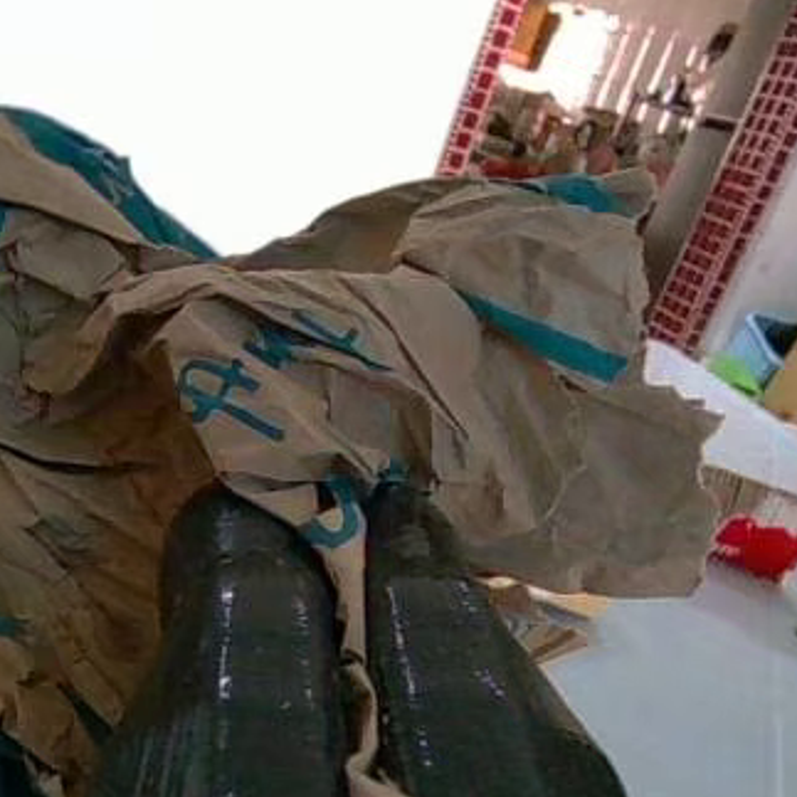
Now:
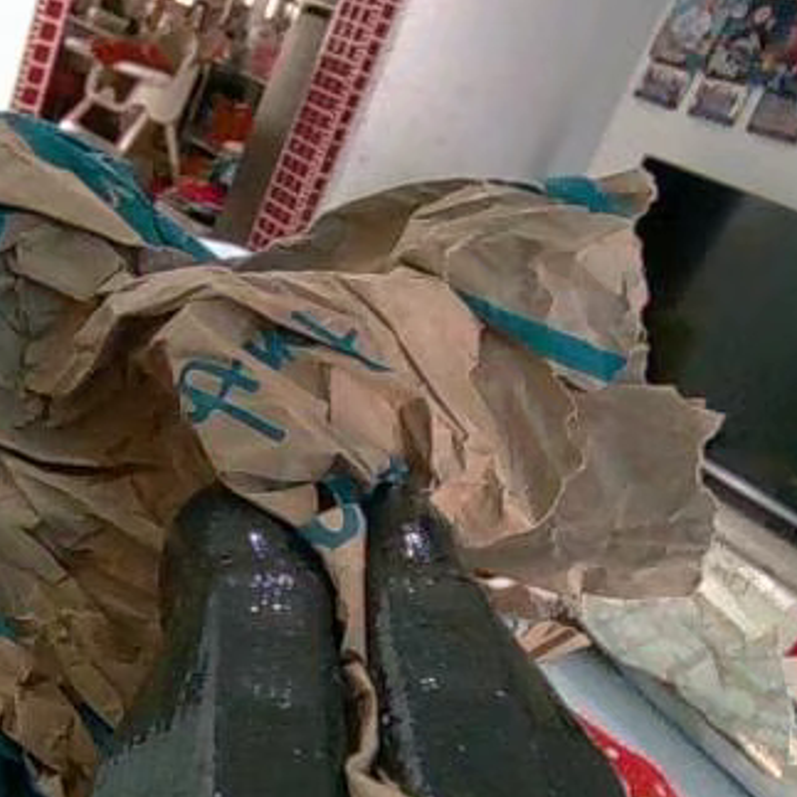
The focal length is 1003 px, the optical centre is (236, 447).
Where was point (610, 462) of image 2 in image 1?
moved
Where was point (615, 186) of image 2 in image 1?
on the gripper
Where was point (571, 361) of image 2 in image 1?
moved
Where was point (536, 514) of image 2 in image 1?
moved
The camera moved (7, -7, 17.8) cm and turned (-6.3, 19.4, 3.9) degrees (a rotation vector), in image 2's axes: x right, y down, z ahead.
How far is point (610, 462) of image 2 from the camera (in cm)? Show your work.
Same point in image 1: it moved, so can't triangulate
Depth by eye: about 12.3 cm
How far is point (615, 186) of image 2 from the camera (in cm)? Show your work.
Same point in image 1: it moves with the camera, so can't triangulate
Depth by eye: about 12.8 cm
